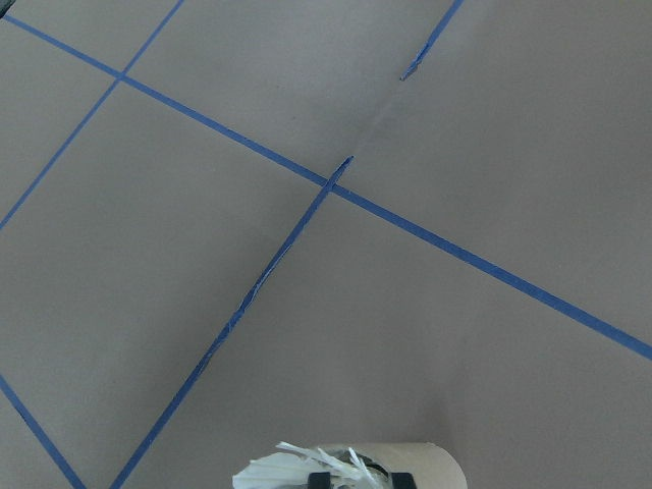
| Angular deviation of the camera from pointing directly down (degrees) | 29 degrees |
